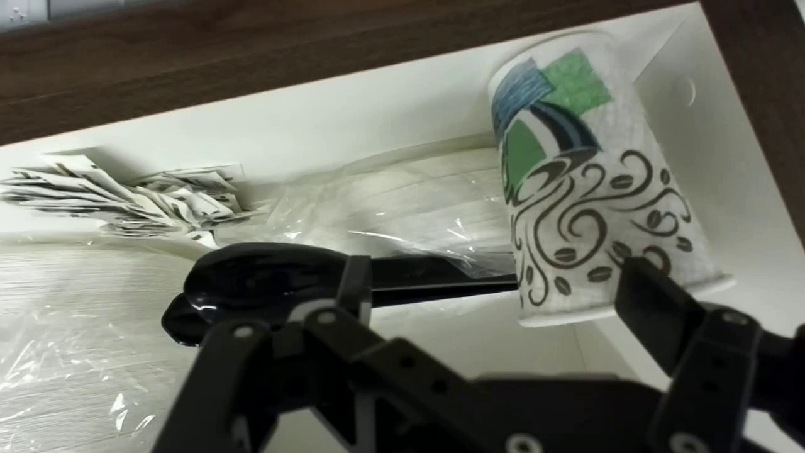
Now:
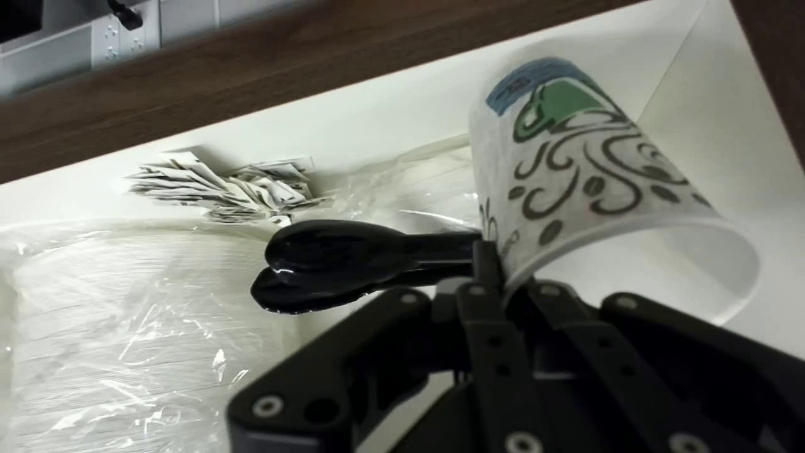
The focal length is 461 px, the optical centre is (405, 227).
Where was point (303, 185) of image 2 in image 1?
[230, 196]
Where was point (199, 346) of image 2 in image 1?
[91, 390]
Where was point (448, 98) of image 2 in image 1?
[407, 106]
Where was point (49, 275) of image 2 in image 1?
out of view
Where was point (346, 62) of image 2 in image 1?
[291, 57]
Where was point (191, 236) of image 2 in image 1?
[83, 252]
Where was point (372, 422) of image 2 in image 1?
on the gripper
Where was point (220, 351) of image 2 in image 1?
[119, 395]
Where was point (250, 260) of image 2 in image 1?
[161, 279]
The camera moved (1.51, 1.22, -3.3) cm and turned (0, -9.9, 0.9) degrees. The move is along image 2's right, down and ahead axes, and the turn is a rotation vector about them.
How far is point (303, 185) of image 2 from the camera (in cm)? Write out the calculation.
In image 1: (230, 196)
Lens distortion: small
Corrected for the turn = (230, 196) rotated by (0, 9.9, -0.9) degrees = (316, 200)
Disparity in y = 200 − 185 = 15 px
Pixels from centre = 200 − 227 = -27 px
Depth = (focal length × move down − pixels from centre × move ahead) ÷ disparity = (461 × 1.22 − (-27) × (-3.3)) ÷ 15 = (562.42 − 89.1) ÷ 15 = 473.32 ÷ 15 = 31.6 cm
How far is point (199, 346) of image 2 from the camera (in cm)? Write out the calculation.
In image 1: (91, 390)
Lens distortion: small
Corrected for the turn = (91, 390) rotated by (0, 9.9, -0.9) degrees = (199, 379)
Disparity in y = 379 − 346 = 33 px
Pixels from centre = 379 − 227 = 152 px
Depth = (focal length × move down − pixels from centre × move ahead) ÷ disparity = (461 × 1.22 − 152 × (-3.3)) ÷ 33 = (562.42 − (-501.6)) ÷ 33 = 1064.02 ÷ 33 = 32.2 cm
